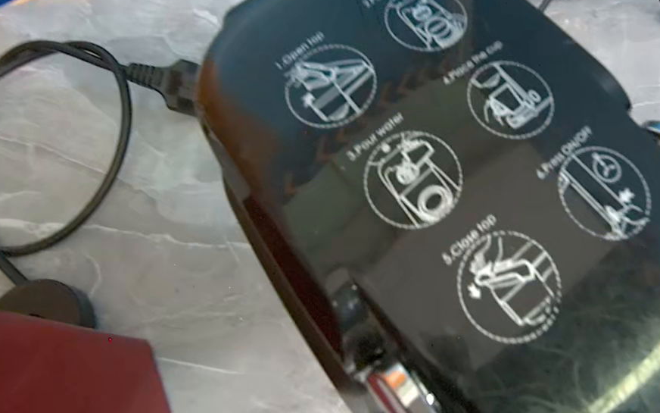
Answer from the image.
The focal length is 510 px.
What depth would a depth sensor at the camera report for the surface at (201, 308) (cm)? Answer in JSON.

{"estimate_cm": 36.2}

How much is the distance from the surface at (179, 299) to the surface at (240, 292) (cm)? Answer in JSON.

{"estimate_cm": 3.9}

What is the depth value of the surface at (102, 85) (cm)? Answer in JSON.

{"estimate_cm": 43.7}

distance from camera to the surface at (240, 292) (cm)? Answer in JSON.

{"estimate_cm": 36.3}

Out of the surface at (477, 364) and the surface at (135, 22), which one is the farther away? Answer in JSON.

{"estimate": "surface at (135, 22)"}

The surface at (179, 299) is how far from the camera (cm)? Answer in JSON.

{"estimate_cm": 36.5}

